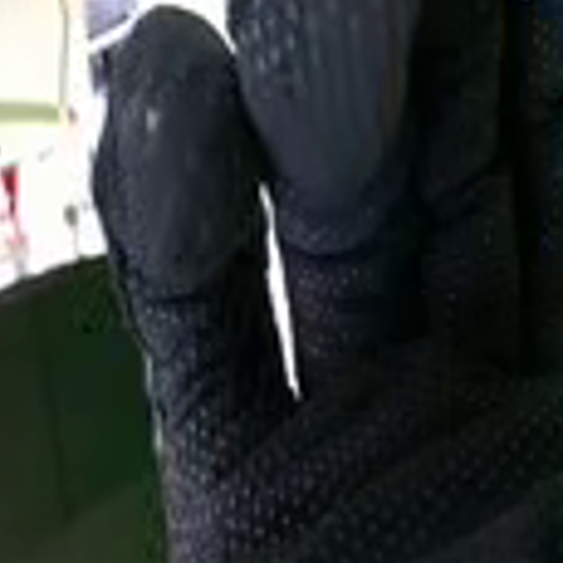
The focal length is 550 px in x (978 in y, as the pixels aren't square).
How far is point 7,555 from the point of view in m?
0.637

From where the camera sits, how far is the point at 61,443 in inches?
26.17

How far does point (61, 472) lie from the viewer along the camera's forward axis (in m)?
0.664

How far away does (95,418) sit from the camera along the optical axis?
0.682 m

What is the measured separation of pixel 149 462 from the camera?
71.1cm

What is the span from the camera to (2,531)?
0.634 meters

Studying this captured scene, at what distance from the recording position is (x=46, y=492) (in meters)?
0.656

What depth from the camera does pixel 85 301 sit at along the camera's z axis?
0.685m

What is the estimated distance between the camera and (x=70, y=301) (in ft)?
2.227
